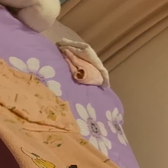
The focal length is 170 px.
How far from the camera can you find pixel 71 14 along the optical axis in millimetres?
1411

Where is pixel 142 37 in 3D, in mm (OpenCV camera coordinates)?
(640, -539, 1755)

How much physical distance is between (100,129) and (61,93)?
239mm

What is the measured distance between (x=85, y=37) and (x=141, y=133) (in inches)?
39.69

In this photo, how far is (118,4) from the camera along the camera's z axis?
145.1 centimetres

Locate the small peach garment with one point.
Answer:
(25,108)

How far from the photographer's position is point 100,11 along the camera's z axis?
145.8 cm

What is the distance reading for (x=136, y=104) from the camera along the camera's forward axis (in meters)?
1.50

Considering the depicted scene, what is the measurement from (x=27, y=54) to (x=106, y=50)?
127.7cm

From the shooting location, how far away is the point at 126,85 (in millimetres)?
1681

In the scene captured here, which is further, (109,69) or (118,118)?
(109,69)

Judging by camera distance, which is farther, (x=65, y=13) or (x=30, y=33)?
(x=65, y=13)

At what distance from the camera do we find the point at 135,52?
184.2cm

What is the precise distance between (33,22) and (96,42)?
1.12 metres

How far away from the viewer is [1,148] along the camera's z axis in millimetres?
248

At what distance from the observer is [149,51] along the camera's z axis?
1733mm

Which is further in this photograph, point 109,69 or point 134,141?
point 109,69

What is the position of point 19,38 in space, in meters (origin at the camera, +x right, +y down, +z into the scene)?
(-0.232, -0.179, 0.588)
